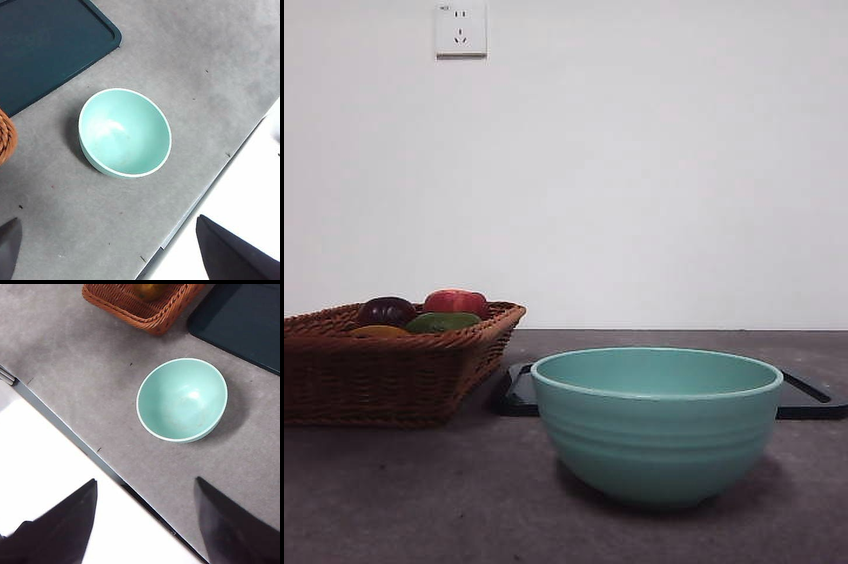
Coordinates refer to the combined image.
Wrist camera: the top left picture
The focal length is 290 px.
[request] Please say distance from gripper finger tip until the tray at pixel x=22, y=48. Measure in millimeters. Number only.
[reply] 367
